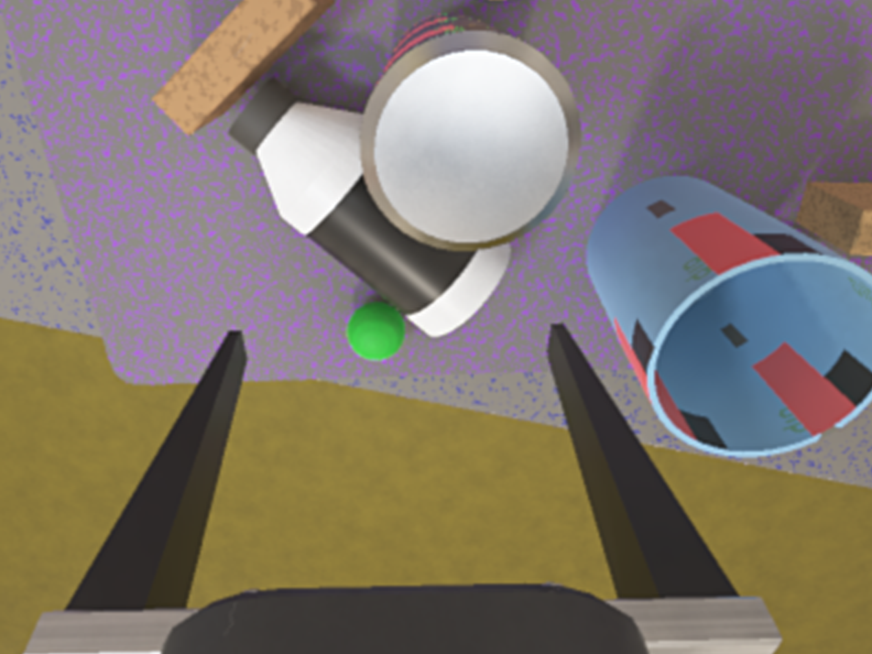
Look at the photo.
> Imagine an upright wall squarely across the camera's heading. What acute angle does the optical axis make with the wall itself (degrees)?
30
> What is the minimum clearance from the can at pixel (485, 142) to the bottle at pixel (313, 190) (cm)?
0.5
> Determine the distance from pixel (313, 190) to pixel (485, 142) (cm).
10.4
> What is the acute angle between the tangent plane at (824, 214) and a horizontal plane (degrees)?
90
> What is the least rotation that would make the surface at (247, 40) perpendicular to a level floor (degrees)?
90
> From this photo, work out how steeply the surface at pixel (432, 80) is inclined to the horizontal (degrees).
0
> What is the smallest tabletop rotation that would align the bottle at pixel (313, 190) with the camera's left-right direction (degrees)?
43
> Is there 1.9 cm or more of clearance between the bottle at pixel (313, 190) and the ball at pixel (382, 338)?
no
